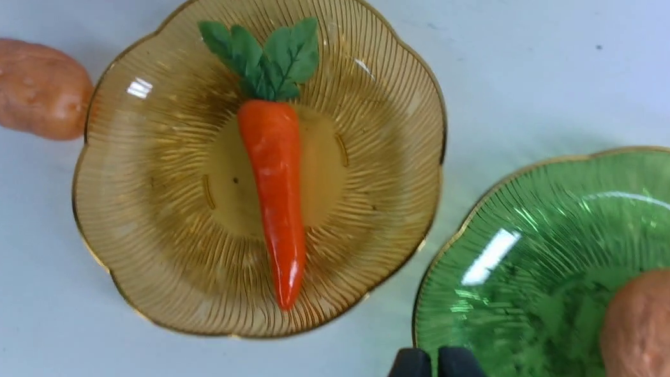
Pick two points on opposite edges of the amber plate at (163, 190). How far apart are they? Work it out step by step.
Physical size: about 23.2 cm
Opposite edges: (76, 169), (441, 169)
Apparent size = 441 - 76 = 365 px
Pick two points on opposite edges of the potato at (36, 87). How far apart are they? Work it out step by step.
Physical size: about 5.9 cm
Opposite edges: (26, 131), (47, 47)
Apparent size = sqrt((47 - 26)^2 + (131 - 47)^2) = 87 px
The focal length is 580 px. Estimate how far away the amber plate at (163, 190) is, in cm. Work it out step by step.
Depth = focal length * physical size / apparent size = 580 * 23.2 / 365 = 36.9 cm
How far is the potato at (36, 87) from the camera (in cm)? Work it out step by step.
Depth = focal length * physical size / apparent size = 580 * 5.9 / 87 = 39.3 cm
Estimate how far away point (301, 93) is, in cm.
38.5
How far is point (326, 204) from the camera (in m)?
0.38
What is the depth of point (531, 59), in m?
0.39
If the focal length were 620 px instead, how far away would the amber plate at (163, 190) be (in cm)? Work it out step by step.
Depth = focal length * physical size / apparent size = 620 * 23.2 / 365 = 39.4 cm
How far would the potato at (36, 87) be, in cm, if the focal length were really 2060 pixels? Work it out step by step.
Depth = focal length * physical size / apparent size = 2060 * 5.9 / 87 = 139.7 cm
